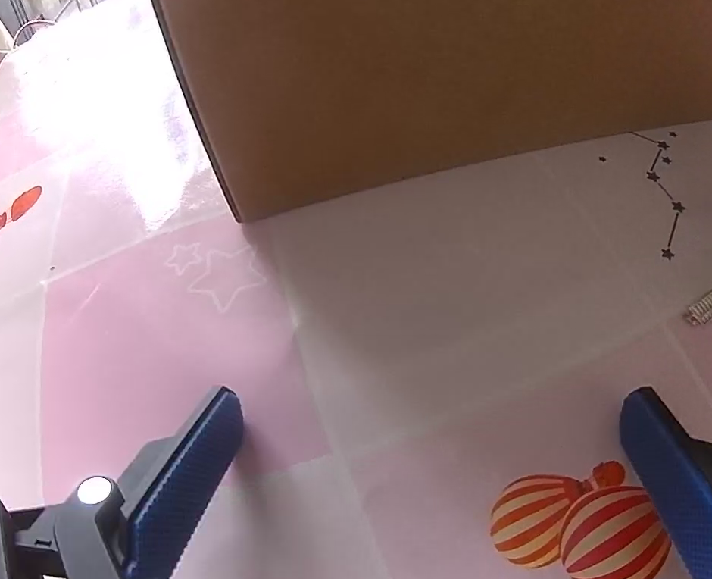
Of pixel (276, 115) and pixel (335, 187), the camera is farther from pixel (335, 187).
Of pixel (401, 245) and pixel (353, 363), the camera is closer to pixel (353, 363).
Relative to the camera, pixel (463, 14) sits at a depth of 4.6 in.
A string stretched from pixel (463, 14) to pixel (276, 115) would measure 2.5 in.
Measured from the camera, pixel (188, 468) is 3.6 in away.
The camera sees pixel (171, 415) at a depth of 5.2 in.
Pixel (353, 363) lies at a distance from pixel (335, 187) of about 2.6 in.
